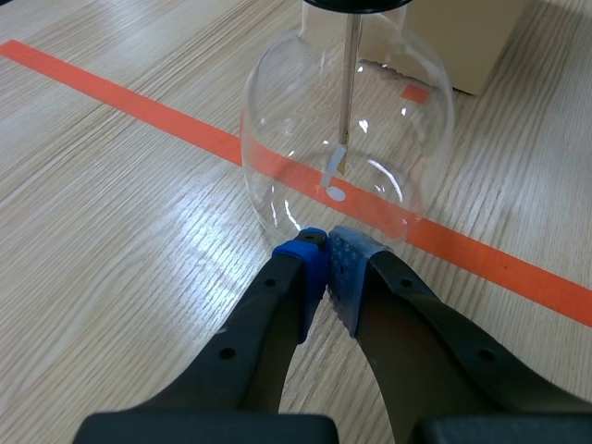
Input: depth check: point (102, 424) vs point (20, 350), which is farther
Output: point (20, 350)
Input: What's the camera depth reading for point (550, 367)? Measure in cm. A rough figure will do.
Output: about 15 cm
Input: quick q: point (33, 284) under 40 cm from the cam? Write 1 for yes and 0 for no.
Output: 1
